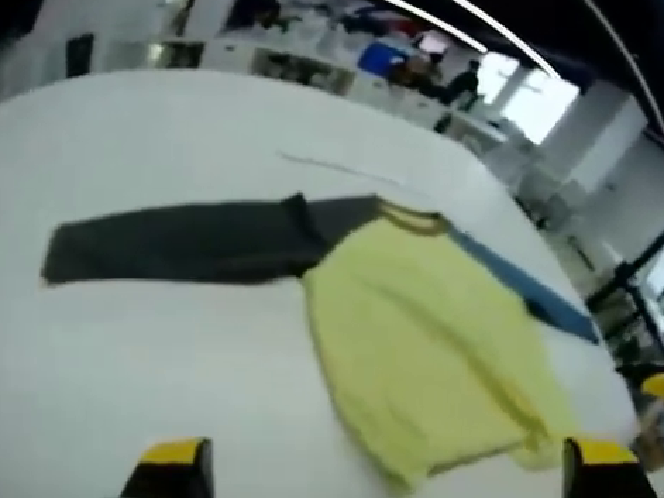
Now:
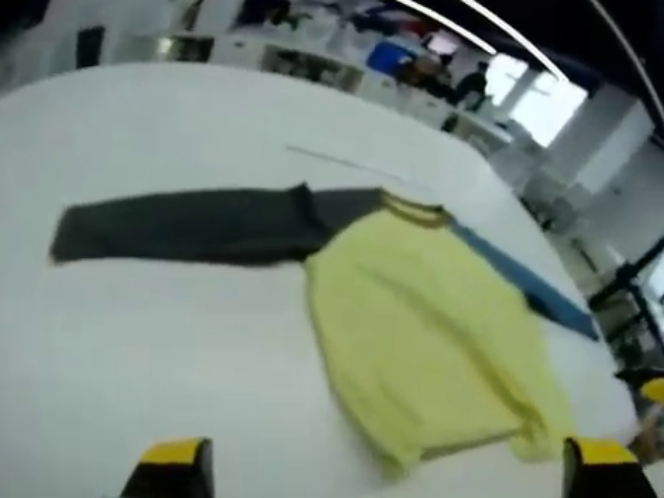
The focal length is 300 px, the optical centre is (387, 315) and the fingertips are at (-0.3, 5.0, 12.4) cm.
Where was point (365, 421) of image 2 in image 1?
[371, 443]
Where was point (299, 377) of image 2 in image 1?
[301, 396]
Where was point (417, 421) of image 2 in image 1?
[422, 436]
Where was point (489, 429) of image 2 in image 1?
[494, 442]
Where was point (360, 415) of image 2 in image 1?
[366, 437]
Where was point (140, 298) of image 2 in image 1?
[137, 320]
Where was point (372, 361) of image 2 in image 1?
[376, 377]
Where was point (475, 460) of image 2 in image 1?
[480, 471]
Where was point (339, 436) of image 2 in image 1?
[343, 454]
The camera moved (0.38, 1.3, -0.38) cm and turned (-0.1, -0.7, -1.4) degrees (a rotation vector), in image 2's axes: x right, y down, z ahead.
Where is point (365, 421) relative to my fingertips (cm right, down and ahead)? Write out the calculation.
Same point in image 1: (371, 443)
Lens distortion: too large to triangulate
Depth by eye: about 21.7 cm
Right of the camera: about -1.7 cm
Down from the camera: about 8.0 cm
From the fingertips = (right, down, depth) - fingertips = (-1.7, 8.0, 21.7) - (-0.3, 5.0, 12.4) = (-1.4, 3.0, 9.3) cm
Would closing now pinch that exact spot? no
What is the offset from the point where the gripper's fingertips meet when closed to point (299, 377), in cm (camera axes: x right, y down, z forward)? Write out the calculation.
Same point in image 1: (301, 396)
Lens distortion: too large to triangulate
Depth by eye: about 22.5 cm
Right of the camera: about -6.9 cm
Down from the camera: about 4.9 cm
From the fingertips = (right, down, depth) - fingertips = (-6.9, 4.9, 22.5) - (-0.3, 5.0, 12.4) = (-6.6, -0.1, 10.1) cm
Would closing now pinch that exact spot? no
